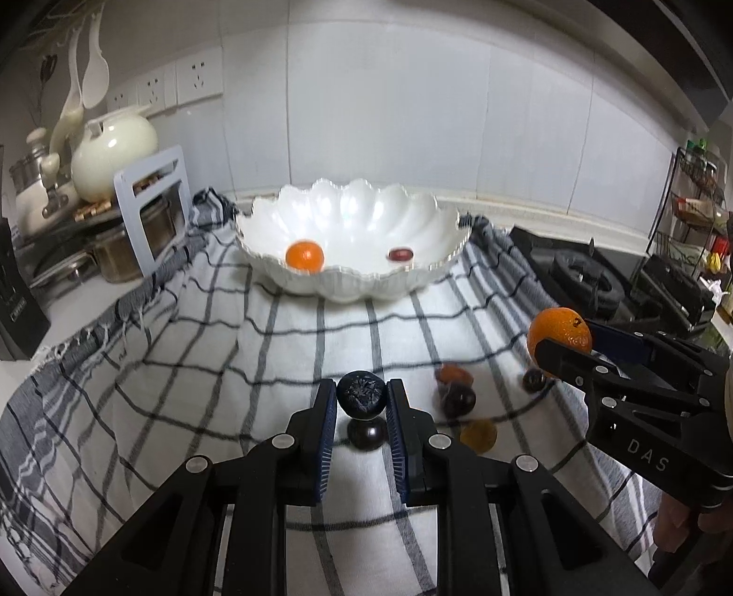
Q1. farther from camera: the surface at (119, 289) or the surface at (487, 366)? Answer in JSON.
A1. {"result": "surface at (119, 289)"}

Q2. Given the surface at (171, 438) and the surface at (600, 313), return the one farther from the camera. Answer in JSON.
A2. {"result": "surface at (600, 313)"}

Q3. I need the actual distance from the surface at (171, 438) to the surface at (487, 366), not the on-screen one. Measure in inches. Answer in JSON.
A3. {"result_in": 11.2}

